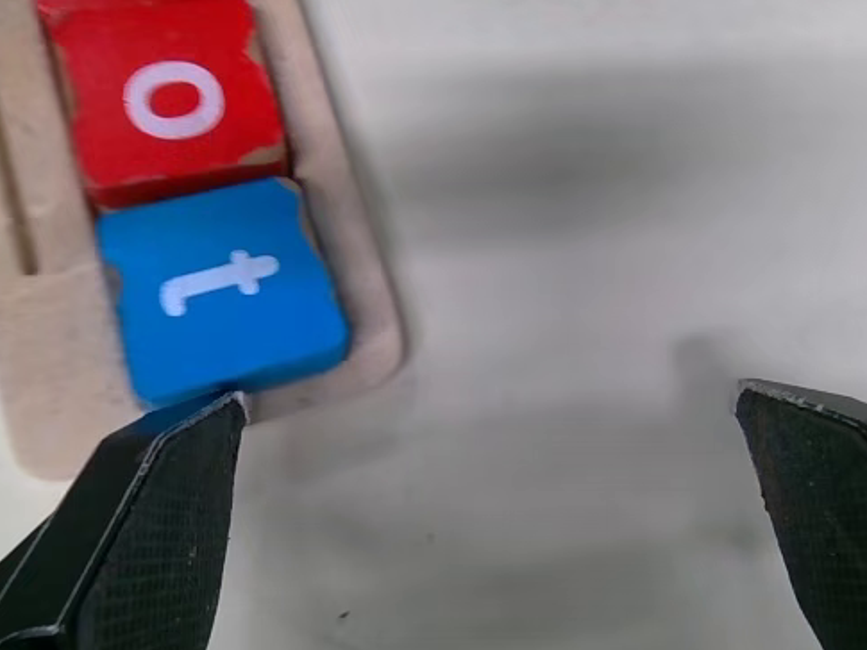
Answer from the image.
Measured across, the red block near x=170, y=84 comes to 3.2 cm.
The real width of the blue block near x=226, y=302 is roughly 3.1 cm.
